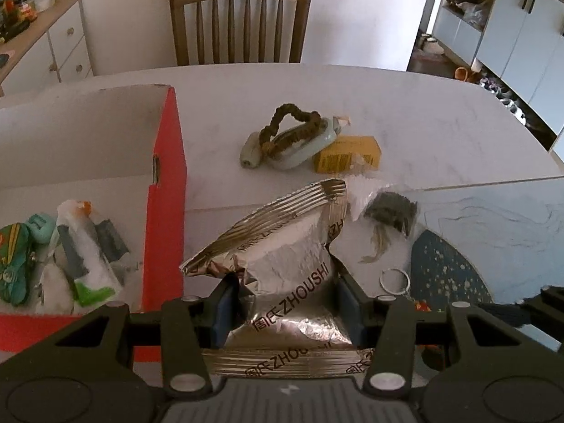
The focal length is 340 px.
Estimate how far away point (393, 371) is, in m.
0.062
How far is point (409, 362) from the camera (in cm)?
6.5
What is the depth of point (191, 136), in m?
0.400
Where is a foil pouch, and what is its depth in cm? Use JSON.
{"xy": [277, 249], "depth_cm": 14.7}
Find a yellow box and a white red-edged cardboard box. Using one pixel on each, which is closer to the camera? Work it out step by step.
Yellow box: pixel (335, 159), depth ~ 36.2 cm
White red-edged cardboard box: pixel (110, 148), depth ~ 31.4 cm
Depths: 31.4 < 36.2
Closer to the camera: white red-edged cardboard box
